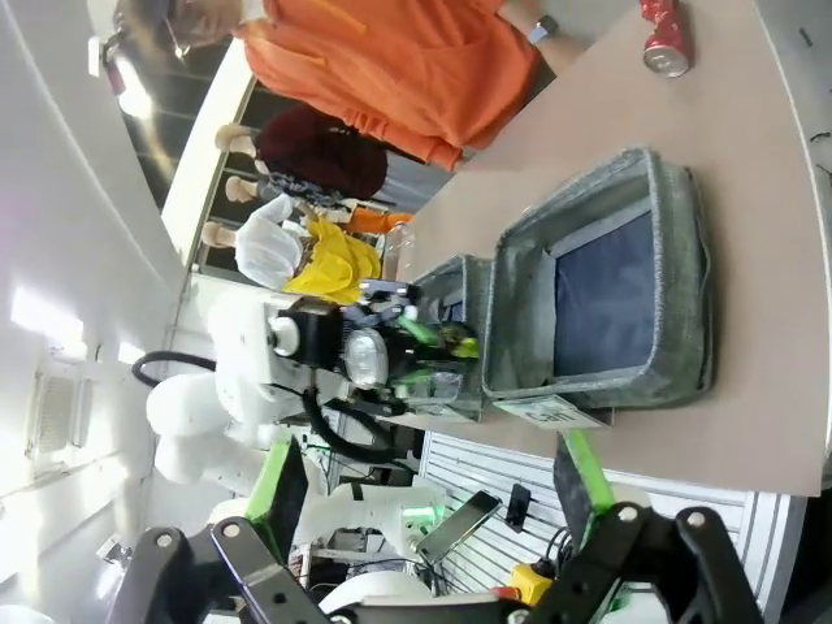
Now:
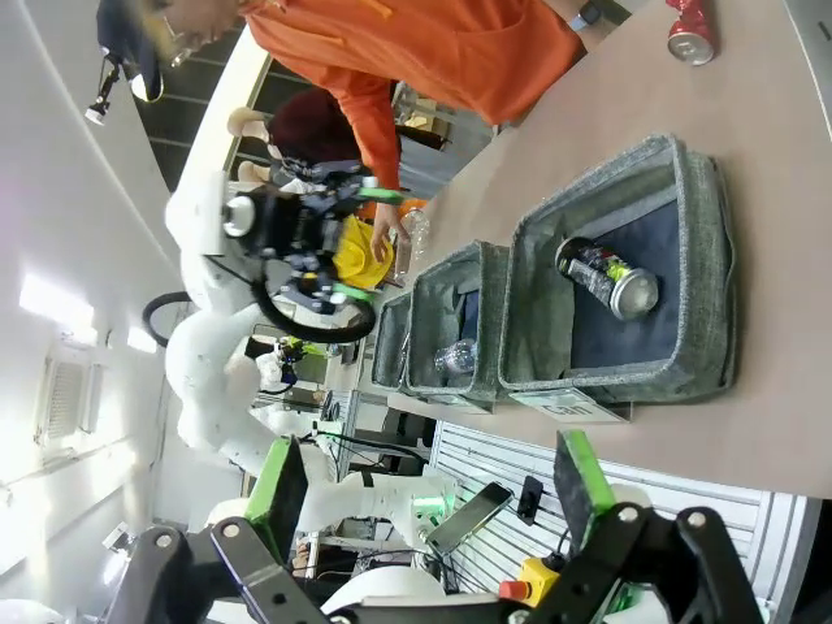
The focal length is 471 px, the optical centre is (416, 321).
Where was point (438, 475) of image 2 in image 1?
[428, 485]
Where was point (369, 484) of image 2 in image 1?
[359, 496]
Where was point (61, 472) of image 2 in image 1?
[52, 486]
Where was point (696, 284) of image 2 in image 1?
[670, 291]
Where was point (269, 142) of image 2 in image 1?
[256, 157]
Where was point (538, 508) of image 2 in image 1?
[527, 516]
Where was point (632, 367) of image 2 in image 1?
[611, 373]
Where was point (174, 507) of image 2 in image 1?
[166, 522]
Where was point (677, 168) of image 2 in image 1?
[651, 178]
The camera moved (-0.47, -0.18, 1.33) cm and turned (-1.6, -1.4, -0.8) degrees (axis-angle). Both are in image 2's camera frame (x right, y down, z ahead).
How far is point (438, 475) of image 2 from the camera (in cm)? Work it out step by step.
Same point in image 1: (428, 485)
Lens distortion: small
Without the rotation = (428, 485) rotated by (1.6, 1.4, 0.8) degrees = (437, 471)
Shift in y = 471 - 475 = -4 px, too small to triangulate
Estimated depth ≈ 116.9 cm
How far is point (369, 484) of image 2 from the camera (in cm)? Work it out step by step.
Same point in image 1: (359, 496)
Lens distortion: too large to triangulate
Estimated depth ≈ 110.2 cm
